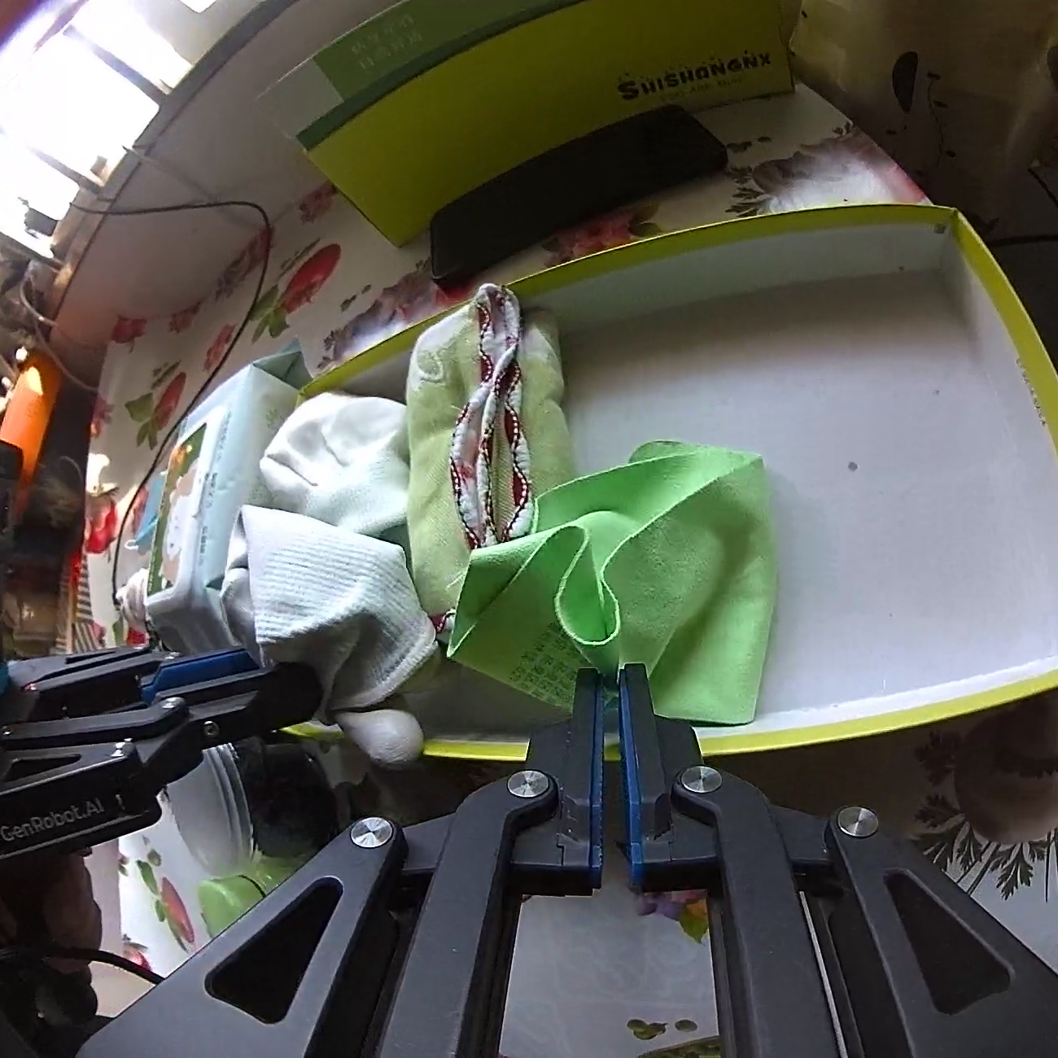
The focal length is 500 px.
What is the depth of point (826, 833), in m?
0.07
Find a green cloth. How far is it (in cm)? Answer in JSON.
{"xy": [647, 560], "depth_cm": 11.9}
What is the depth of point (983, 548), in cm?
11.8
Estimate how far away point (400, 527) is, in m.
0.15
